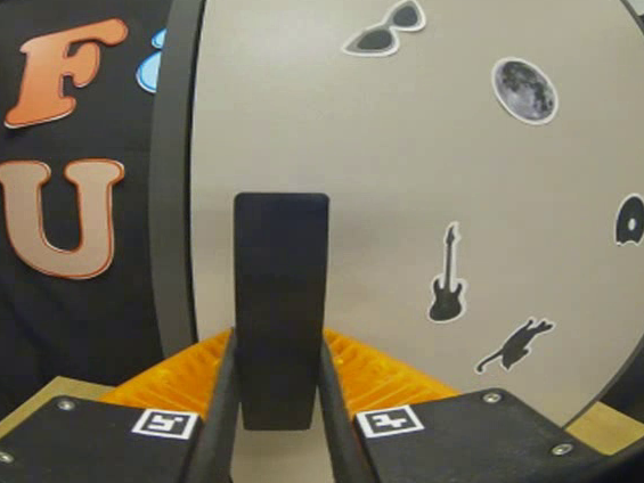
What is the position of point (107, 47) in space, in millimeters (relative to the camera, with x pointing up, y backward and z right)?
(467, -508, -443)

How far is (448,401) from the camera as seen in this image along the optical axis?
0.259 ft

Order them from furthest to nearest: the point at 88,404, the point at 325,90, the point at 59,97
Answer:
the point at 59,97 > the point at 325,90 > the point at 88,404

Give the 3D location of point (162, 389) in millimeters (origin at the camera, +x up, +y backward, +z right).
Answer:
(-56, -92, -48)

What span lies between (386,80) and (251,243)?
0.358 feet

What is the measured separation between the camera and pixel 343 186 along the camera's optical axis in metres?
0.155

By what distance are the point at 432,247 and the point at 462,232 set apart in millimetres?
19

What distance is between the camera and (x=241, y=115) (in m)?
0.143

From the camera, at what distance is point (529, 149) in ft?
0.535

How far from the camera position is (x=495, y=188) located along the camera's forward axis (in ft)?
0.541

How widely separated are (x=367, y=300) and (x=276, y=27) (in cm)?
16.0

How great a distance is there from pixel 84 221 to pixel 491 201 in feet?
2.160

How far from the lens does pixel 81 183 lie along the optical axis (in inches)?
20.77

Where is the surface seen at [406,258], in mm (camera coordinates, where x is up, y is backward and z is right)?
(-10, -166, 42)

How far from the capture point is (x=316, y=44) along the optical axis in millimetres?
141

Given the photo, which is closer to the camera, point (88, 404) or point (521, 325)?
point (88, 404)

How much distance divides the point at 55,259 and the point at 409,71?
71.3 centimetres

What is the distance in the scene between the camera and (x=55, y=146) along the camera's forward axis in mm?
509

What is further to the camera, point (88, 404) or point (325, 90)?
point (325, 90)

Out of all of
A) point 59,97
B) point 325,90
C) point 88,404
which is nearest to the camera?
point 88,404

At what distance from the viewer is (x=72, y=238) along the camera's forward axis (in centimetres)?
54.9

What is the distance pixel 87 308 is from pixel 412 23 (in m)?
0.742

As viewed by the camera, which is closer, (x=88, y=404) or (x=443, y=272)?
(x=88, y=404)
